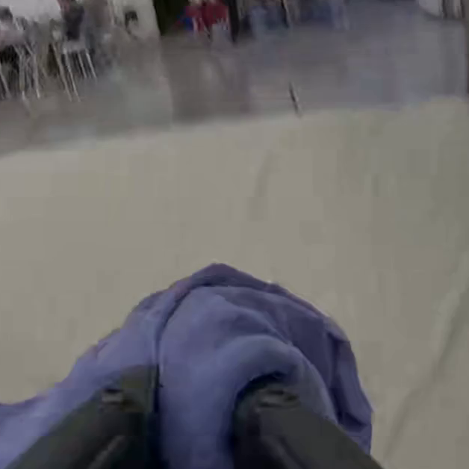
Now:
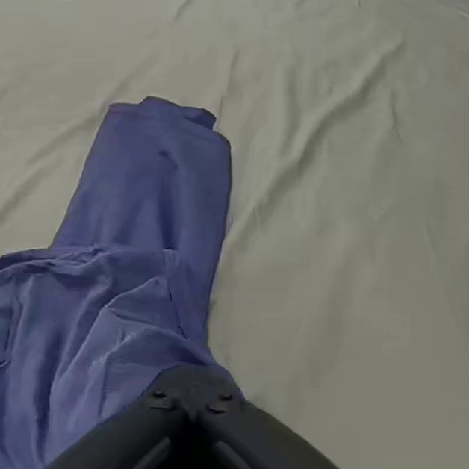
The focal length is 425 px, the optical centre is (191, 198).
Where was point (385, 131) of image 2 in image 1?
[467, 406]
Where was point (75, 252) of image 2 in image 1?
out of view
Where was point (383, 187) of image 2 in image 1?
out of view
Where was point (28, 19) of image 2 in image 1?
[89, 211]
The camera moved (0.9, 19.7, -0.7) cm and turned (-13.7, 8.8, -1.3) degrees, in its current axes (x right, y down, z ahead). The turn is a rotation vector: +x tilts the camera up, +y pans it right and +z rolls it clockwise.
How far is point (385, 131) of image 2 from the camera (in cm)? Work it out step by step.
In image 1: (467, 406)
Lens distortion: too large to triangulate
Depth by eye ≈ 42.3 cm
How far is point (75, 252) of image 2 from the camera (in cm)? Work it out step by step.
In image 1: out of view, so can't triangulate
Depth by eye ≈ 32.5 cm
